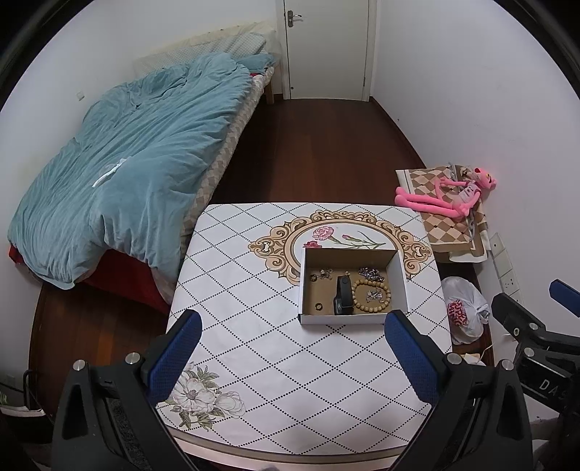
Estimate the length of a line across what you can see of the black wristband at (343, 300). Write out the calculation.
Physical size ≈ 6.9 cm
Edge pixels: (343, 275), (343, 315)
Apparent size = 315 - 275 = 40 px
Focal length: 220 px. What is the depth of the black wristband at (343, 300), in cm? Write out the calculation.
Depth = focal length * physical size / apparent size = 220 * 6.9 / 40 = 38.0 cm
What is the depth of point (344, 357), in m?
0.35
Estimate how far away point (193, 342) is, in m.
0.10
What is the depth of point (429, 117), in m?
1.01
